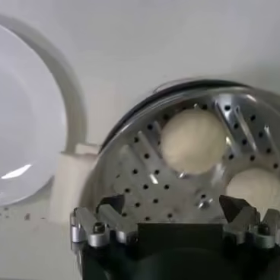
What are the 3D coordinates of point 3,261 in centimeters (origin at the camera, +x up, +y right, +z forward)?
(-25.1, -28.1, 53.6)

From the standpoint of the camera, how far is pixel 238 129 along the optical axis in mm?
299

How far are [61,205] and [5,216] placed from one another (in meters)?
0.298

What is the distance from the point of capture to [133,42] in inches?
16.10

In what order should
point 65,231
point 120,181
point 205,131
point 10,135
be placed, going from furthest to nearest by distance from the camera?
1. point 65,231
2. point 10,135
3. point 120,181
4. point 205,131

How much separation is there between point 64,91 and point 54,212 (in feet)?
0.738

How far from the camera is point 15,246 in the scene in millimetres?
524

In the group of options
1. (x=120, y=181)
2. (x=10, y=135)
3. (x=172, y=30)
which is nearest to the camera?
(x=120, y=181)

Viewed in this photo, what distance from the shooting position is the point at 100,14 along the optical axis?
39.7 centimetres

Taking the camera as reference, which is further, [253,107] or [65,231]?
[65,231]

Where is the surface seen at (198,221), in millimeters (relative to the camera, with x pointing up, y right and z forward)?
(-113, 81, 338)

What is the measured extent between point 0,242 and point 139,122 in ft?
1.403

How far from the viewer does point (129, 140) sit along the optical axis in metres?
0.306

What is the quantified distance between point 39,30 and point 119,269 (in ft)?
1.296

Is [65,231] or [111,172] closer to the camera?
[111,172]

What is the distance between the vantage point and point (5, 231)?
0.515 meters

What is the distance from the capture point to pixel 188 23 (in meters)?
0.399

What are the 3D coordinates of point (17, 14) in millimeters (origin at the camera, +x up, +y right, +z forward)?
(193, -188, 399)

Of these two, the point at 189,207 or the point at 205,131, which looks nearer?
the point at 205,131

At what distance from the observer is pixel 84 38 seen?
0.408m

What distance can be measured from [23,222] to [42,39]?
0.345 meters

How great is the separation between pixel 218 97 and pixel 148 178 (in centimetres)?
13.2

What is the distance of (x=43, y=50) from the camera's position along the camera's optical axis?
414mm
